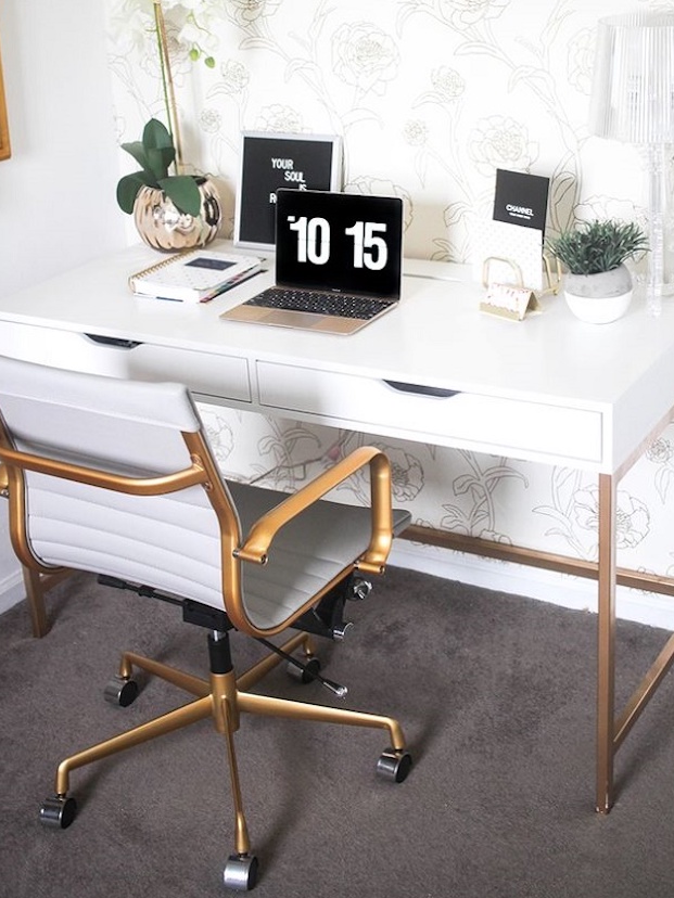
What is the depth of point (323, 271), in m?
2.49
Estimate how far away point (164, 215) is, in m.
2.80
